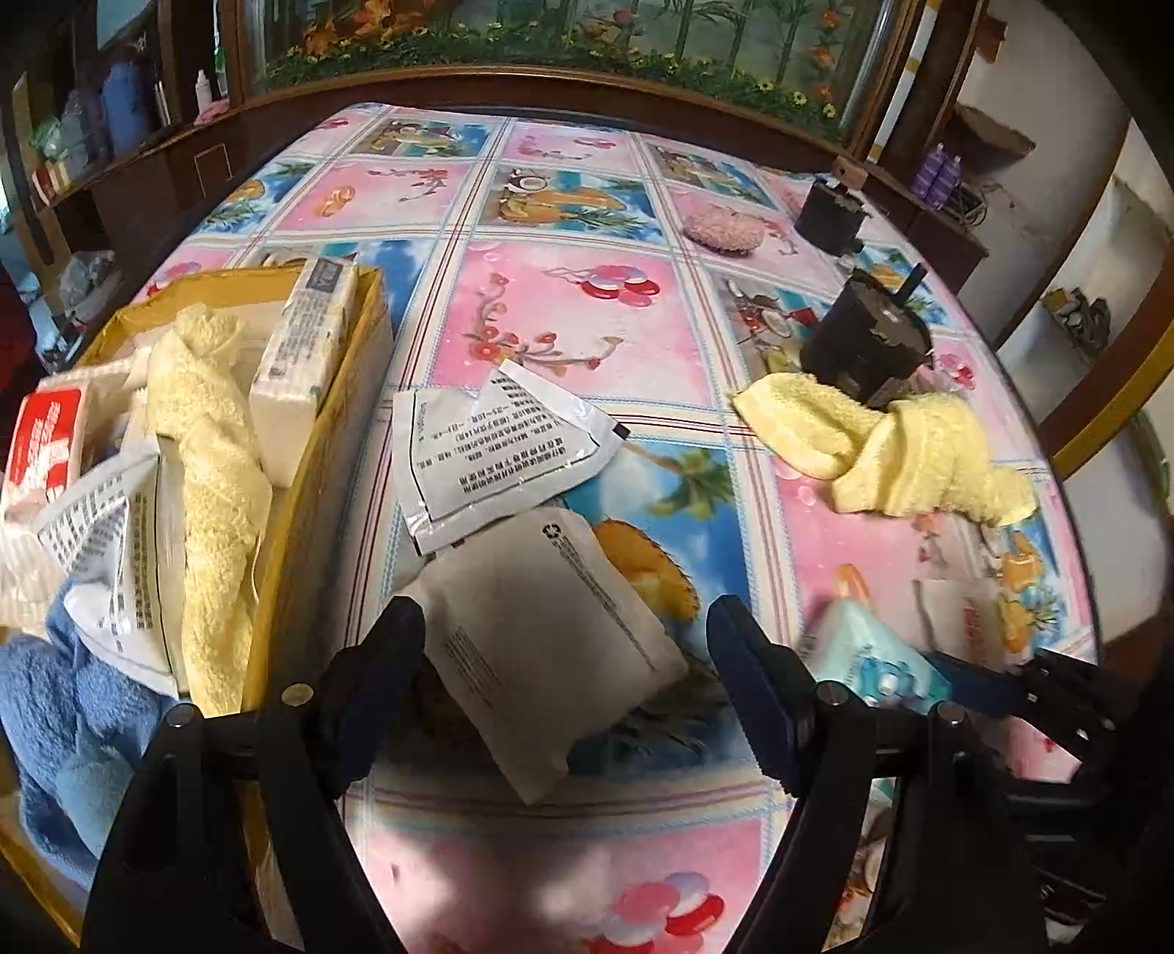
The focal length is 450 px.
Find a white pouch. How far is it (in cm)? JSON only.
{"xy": [470, 461], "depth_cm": 14.6}
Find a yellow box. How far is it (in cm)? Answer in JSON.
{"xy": [291, 650], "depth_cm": 9.6}
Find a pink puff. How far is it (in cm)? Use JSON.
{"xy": [723, 230], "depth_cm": 25.2}
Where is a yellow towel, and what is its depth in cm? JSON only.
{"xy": [915, 459], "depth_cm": 15.2}
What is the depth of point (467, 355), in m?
0.191
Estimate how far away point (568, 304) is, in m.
0.217
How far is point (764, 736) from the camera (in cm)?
7.3
